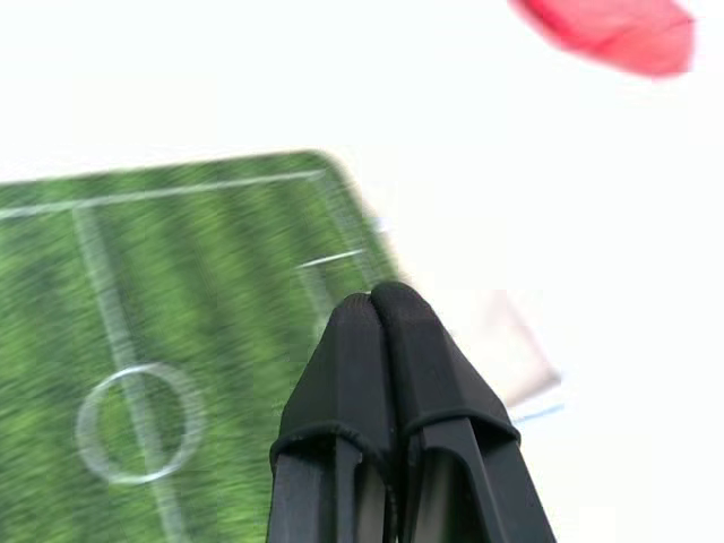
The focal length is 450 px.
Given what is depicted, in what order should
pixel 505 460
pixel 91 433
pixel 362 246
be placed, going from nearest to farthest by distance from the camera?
pixel 505 460
pixel 91 433
pixel 362 246

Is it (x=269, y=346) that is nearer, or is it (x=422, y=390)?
(x=422, y=390)

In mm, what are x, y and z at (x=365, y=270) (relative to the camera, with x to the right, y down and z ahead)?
(5, 0, 202)

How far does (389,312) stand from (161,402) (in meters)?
0.11

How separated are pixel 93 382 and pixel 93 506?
0.04 metres

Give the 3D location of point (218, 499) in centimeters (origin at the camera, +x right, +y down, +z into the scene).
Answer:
(-4.3, 7.2, 13.9)

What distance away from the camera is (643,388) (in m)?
0.23

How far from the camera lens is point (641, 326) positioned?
10.06 inches

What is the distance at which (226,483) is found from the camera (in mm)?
142

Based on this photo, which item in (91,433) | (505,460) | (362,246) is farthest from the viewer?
(362,246)

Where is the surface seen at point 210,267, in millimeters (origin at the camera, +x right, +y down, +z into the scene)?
(-58, -1, 180)

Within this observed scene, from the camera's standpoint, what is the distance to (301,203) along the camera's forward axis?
21.2 cm

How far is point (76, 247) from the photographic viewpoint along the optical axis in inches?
6.50

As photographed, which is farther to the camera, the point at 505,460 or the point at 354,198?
the point at 354,198

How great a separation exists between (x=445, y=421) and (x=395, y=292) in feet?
0.10

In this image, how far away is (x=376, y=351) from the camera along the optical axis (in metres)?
0.07

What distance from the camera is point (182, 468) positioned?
0.460 ft

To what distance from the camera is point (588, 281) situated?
25.9 centimetres

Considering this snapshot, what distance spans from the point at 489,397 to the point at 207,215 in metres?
0.16

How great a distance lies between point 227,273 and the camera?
181mm

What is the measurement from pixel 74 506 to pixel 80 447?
0.02 m

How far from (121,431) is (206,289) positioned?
58 millimetres

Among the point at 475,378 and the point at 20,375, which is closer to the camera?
the point at 475,378
